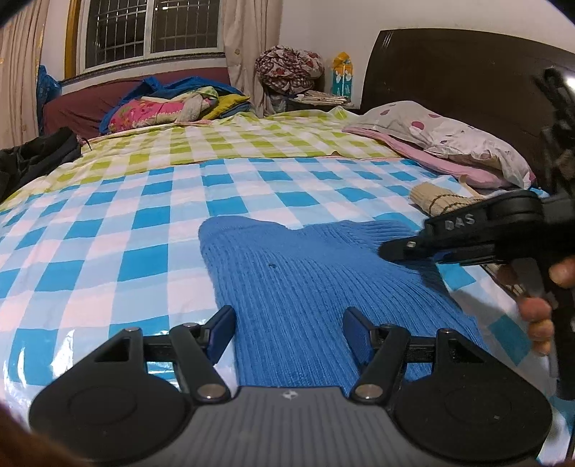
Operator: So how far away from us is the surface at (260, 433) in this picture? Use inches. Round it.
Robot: Its depth is about 2 inches.
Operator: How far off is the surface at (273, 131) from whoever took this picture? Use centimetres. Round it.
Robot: About 87 centimetres from the camera.
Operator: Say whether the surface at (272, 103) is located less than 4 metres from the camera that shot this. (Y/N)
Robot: Y
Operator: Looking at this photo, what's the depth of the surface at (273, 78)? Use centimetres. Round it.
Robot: 169 centimetres.
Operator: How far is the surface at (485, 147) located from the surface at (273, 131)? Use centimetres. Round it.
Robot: Somewhere around 69 centimetres.
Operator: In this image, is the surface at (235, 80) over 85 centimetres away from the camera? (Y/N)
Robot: Y
